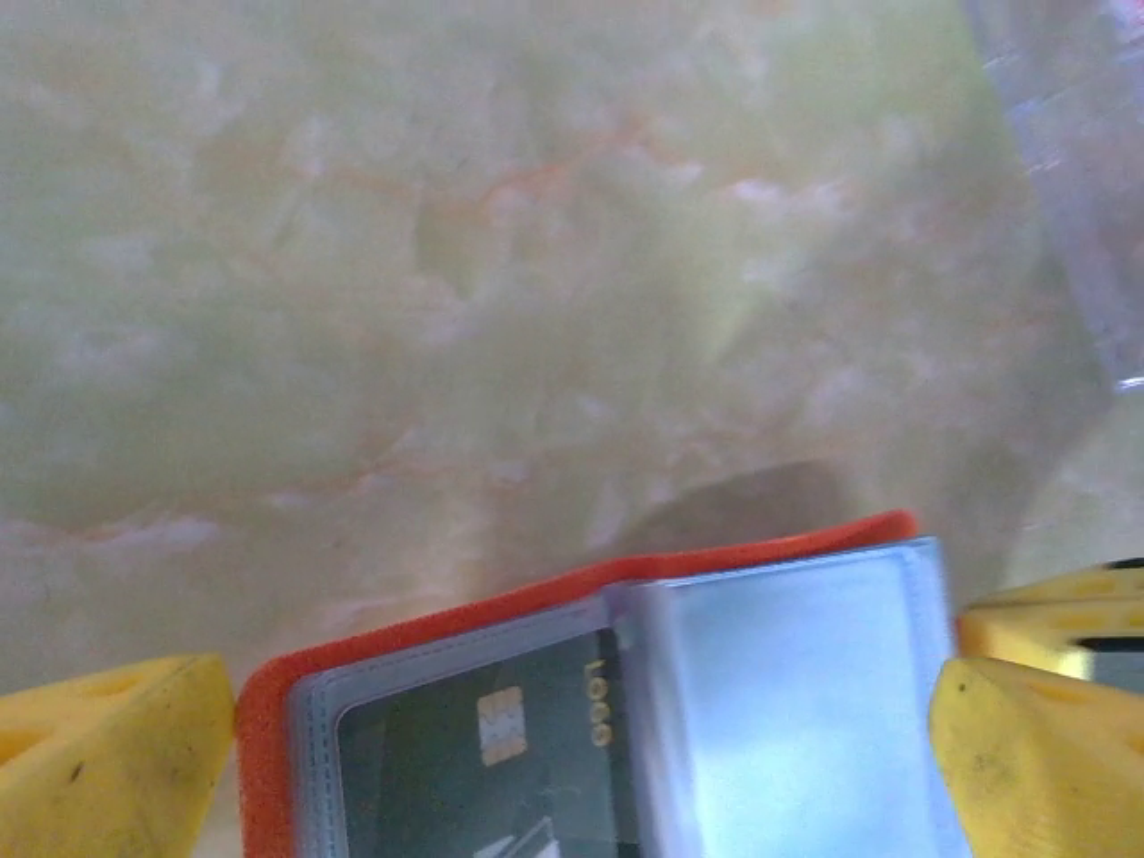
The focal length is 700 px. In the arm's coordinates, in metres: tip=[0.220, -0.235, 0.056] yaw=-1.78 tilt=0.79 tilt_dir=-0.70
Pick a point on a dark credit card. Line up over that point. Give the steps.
Dark credit card: at (483, 751)
Where the gripper would land: (510, 626)
Gap right in the picture ≈ -0.005 m
Gap up in the picture ≈ -0.019 m
Picture right, in the arm's axes = (cos(yaw), sin(yaw)) = (cos(-1.78), sin(-1.78)) = (-0.208, -0.978)
Picture up, in the arm's axes = (-sin(yaw), cos(yaw)) = (0.978, -0.208)
Move = gap right * picture right + gap up * picture up = -0.005 * (-0.208, -0.978) + (-0.019) * (0.978, -0.208) = (-0.018, 0.009) m
New position = tip + move = (0.220, -0.235) + (-0.018, 0.009) = (0.202, -0.226) m
Distance to move = sqrt((-0.018)^2 + 0.009^2) = 0.02012 m
Lined up already (within 0.02 m)? 0.02012 >= 0.02, so no
